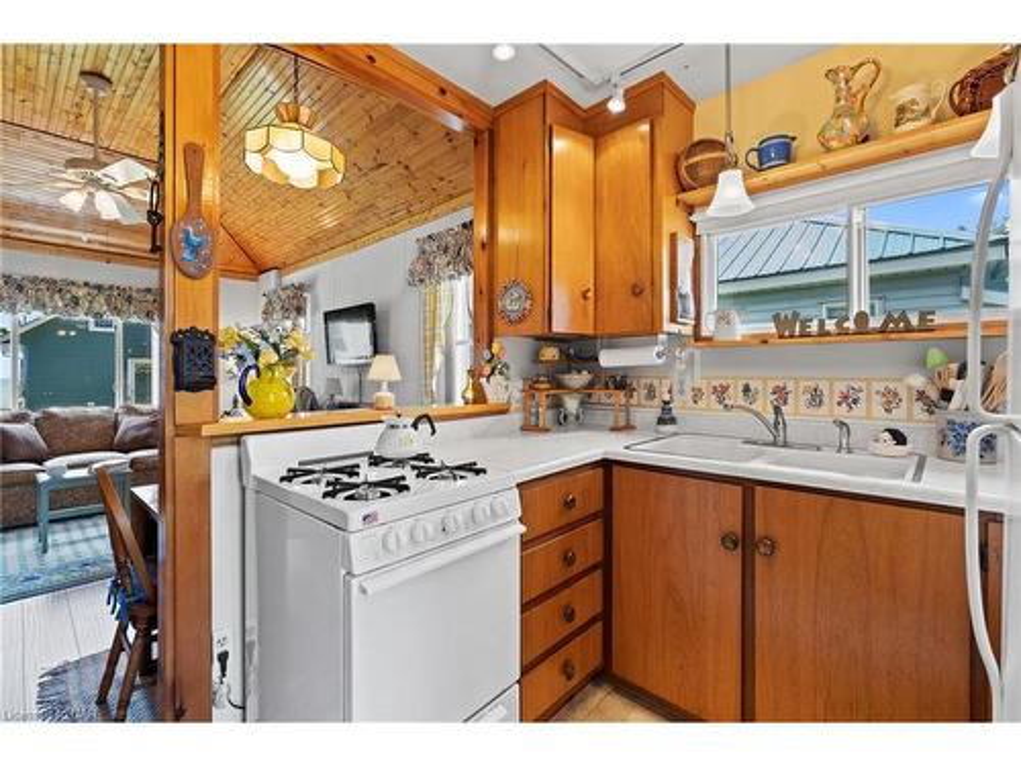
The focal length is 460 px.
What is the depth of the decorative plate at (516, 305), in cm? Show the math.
Endpoints: (514, 279), (514, 325)
Actual span ≈ 21.8 cm
Span in pixels = 325 − 279 = 46 px
Distance from the camera = focal length × actual span ÷ span in pixels = 460 × 21.8 ÷ 46 = 218.0 cm
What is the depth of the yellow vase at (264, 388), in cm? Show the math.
Endpoints: (239, 396), (295, 396)
Actual span ≈ 17.7 cm
Span in pixels = 295 − 239 = 56 px
Distance from the camera = focal length × actual span ÷ span in pixels = 460 × 17.7 ÷ 56 = 145.4 cm
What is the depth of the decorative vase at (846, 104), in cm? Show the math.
Endpoints: (854, 63), (844, 148)
Actual span ≈ 32.7 cm
Span in pixels = √((854 − 844)² + (148 − 63)²) = 86 px
Distance from the camera = focal length × actual span ÷ span in pixels = 460 × 32.7 ÷ 86 = 174.9 cm
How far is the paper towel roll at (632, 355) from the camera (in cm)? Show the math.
Endpoints: (598, 359), (666, 355)
Actual span ≈ 33.0 cm
Span in pixels = √((666 − 598)² + (359 − 355)²) = 68 px
Distance from the camera = focal length × actual span ÷ span in pixels = 460 × 33.0 ÷ 68 = 223.2 cm
